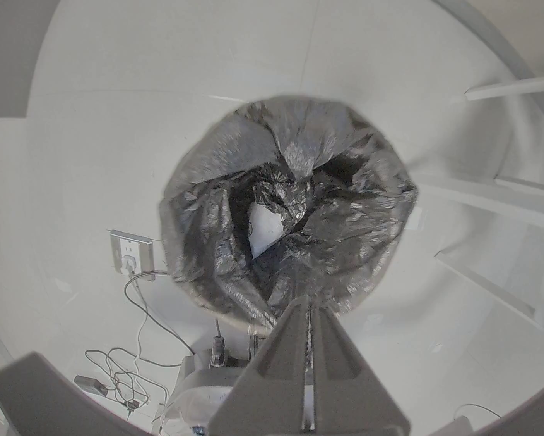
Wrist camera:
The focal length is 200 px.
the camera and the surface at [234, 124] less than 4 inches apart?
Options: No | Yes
No
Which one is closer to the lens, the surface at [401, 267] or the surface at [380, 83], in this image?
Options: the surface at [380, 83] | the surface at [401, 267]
the surface at [380, 83]
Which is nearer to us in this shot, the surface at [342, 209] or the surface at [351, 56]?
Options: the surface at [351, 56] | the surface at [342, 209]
the surface at [342, 209]
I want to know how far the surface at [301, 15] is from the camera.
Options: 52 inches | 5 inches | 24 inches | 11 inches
11 inches
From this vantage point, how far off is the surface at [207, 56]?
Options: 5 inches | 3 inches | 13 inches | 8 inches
13 inches
